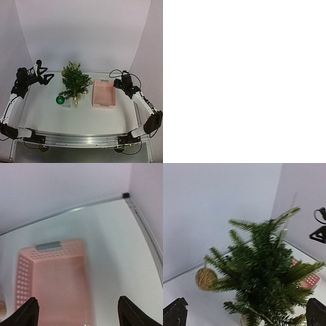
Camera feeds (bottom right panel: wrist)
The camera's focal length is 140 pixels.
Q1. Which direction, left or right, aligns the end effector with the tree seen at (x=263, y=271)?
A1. My answer: right.

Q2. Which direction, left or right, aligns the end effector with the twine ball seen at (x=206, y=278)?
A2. My answer: left.

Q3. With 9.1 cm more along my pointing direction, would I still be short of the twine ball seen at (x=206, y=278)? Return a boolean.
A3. True

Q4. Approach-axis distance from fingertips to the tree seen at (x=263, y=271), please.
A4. Around 0.142 m to go.

